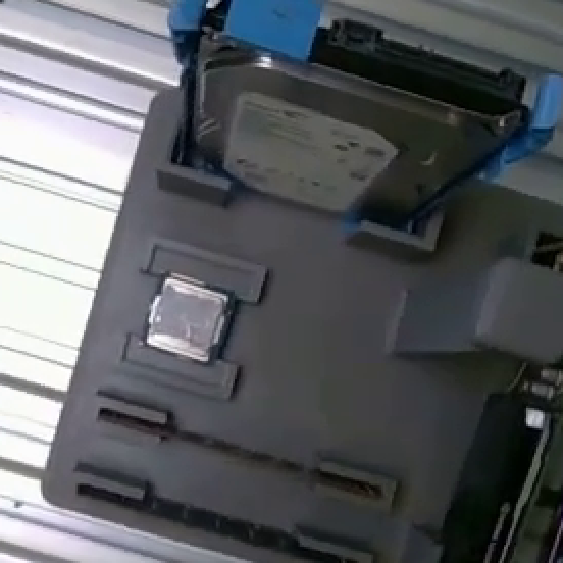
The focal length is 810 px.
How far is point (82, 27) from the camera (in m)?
0.390
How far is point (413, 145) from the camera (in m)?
0.268
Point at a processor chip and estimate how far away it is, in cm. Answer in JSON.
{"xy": [186, 313], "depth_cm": 37.4}
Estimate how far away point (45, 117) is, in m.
0.389
